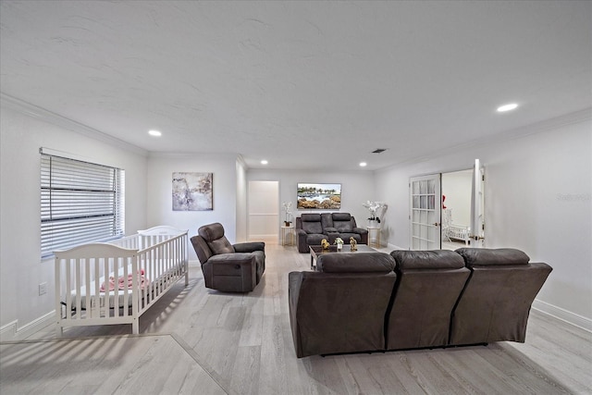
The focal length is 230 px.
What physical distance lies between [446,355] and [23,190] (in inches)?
172

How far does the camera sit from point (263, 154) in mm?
4902

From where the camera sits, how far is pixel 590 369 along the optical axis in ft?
6.23

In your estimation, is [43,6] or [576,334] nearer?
[43,6]

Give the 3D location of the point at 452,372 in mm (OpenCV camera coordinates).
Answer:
(1261, 1407, 1866)

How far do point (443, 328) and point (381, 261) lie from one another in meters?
0.92

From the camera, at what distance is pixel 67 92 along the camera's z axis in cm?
207

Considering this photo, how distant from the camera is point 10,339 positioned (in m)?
2.21

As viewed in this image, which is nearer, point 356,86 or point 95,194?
point 356,86

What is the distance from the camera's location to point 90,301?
2.31 metres

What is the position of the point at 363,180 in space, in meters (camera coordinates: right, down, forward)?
(2.24, -0.55, 7.66)

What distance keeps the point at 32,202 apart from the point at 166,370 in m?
2.27

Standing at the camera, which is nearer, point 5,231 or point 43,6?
point 43,6

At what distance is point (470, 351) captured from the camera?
2.13 metres

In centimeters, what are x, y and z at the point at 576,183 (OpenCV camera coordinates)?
(314, -16, 259)

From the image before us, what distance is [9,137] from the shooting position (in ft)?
7.36

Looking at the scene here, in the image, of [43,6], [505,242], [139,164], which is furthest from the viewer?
[139,164]

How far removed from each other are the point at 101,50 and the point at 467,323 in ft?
11.5

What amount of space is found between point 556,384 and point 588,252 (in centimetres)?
163

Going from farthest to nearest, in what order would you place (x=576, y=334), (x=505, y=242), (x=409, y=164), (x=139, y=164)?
1. (x=409, y=164)
2. (x=139, y=164)
3. (x=505, y=242)
4. (x=576, y=334)

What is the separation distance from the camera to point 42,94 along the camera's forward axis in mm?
2113

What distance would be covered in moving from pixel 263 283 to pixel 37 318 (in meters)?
2.60

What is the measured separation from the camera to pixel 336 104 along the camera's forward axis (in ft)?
7.70
